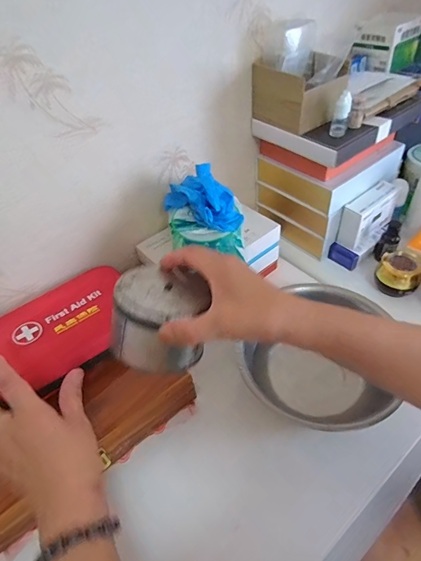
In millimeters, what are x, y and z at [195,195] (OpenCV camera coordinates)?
(-20, -116, 501)

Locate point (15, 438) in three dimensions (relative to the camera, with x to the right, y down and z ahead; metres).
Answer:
(-0.166, 0.134, 0.312)

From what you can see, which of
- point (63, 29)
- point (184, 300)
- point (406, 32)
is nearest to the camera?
point (184, 300)

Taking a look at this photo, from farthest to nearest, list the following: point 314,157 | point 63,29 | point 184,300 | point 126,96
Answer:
point 314,157, point 126,96, point 63,29, point 184,300

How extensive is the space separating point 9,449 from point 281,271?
0.491 metres

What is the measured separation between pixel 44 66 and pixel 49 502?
0.406 metres

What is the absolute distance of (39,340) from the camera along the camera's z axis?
44.4 cm

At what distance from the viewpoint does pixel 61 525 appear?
28.4 cm

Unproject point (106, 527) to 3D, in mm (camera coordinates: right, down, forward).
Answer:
(-83, 199, 296)

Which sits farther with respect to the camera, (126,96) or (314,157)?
(314,157)

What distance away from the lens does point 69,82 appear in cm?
39.8

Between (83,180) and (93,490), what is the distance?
35.0 cm

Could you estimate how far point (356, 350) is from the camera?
308mm

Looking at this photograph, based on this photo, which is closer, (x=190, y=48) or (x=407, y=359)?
(x=407, y=359)

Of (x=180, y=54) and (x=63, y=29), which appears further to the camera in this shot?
(x=180, y=54)

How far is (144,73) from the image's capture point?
1.473 feet

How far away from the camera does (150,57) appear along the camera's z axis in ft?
1.457

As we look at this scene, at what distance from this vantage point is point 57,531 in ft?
0.926

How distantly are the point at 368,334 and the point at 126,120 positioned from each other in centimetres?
37.5

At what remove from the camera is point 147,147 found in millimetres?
496

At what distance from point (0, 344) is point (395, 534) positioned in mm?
1356

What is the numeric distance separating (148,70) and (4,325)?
1.200ft

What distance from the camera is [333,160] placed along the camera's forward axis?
0.513 metres
